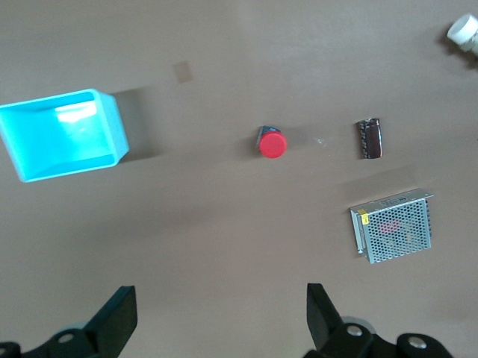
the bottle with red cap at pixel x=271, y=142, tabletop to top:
7.6 centimeters.
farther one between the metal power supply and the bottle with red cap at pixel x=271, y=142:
The metal power supply.
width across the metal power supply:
12.3 centimeters.
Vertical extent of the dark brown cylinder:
2.1 centimeters.
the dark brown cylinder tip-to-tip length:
6.4 centimeters.
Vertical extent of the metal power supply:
3.8 centimeters.
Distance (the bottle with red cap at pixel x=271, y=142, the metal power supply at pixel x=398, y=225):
27.4 centimeters.
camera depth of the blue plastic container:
47.1 centimeters.
